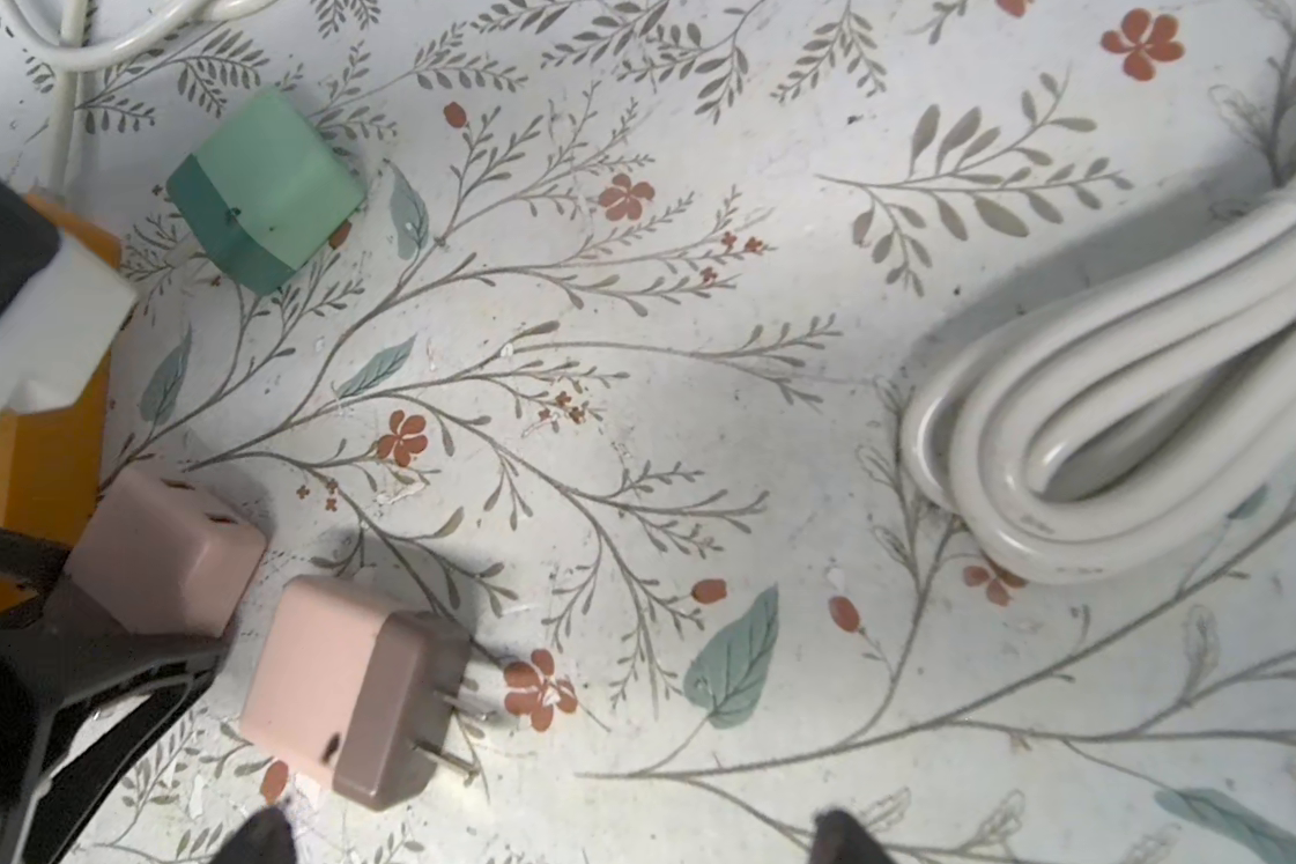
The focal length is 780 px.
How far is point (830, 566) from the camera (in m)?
0.185
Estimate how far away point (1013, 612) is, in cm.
17.2
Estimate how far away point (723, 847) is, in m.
0.179
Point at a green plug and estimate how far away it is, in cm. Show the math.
Pixel: (264, 191)
Edges: (205, 250), (319, 136)
Apparent size = √((319 − 205)² + (250 − 136)²) = 161 px
Actual size ≈ 4.6 cm
Distance = focal length × actual size ÷ apparent size = 780 × 4.6 ÷ 161 = 22.3 cm
